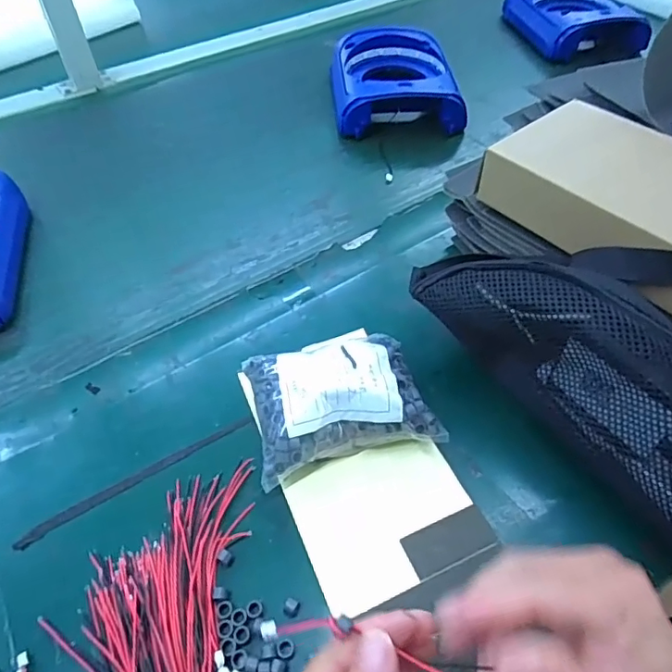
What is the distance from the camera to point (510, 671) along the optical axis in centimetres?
19.1

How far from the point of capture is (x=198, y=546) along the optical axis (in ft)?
1.149

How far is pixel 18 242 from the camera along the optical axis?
0.538 m

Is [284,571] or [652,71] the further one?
[652,71]

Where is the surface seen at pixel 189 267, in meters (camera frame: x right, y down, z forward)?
(-0.157, -0.073, 0.550)

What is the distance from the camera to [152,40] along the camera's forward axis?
1.218 m

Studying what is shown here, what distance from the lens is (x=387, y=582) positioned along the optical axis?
13.24 inches

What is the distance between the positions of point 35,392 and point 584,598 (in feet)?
1.415

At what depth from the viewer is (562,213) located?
0.421m

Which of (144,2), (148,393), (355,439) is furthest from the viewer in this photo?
(144,2)

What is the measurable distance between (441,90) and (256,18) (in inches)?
33.94

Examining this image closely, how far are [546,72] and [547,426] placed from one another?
25.50 inches

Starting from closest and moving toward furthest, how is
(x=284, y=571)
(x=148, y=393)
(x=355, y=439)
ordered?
(x=284, y=571) → (x=355, y=439) → (x=148, y=393)

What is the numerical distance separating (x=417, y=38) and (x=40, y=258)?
595 millimetres

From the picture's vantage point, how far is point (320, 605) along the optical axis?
32.7cm

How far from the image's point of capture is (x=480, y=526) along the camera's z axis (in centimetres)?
35.8

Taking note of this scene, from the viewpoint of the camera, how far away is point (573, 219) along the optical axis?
16.38 inches

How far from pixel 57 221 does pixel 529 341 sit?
536mm

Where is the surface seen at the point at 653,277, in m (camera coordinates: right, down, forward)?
(0.226, -0.042, 0.365)

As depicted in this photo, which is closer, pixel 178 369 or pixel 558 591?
pixel 558 591

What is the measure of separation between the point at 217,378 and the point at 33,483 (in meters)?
0.157

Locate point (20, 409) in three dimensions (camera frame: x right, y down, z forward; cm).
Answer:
(-26.4, 6.2, 43.1)

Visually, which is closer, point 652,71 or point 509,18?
point 652,71
